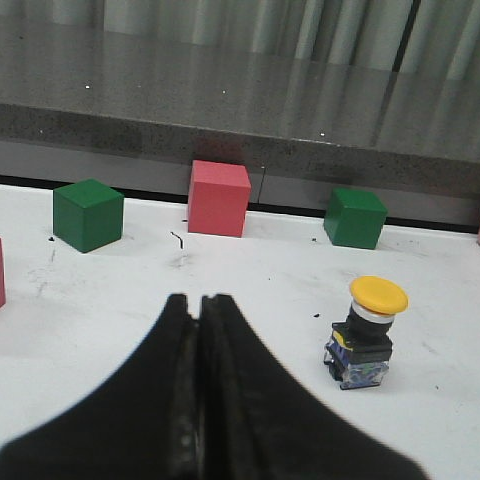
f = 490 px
Question: If I poke the yellow cap seen at (377, 294) on its right side, will it slide toward the centre of the photo?
Answer: yes

Question: Taking x as the pixel column, increasing rightward, which object would argmax over x return: the yellow cap seen at (377, 294) or the green cube seen at (88, 209)?
Answer: the yellow cap

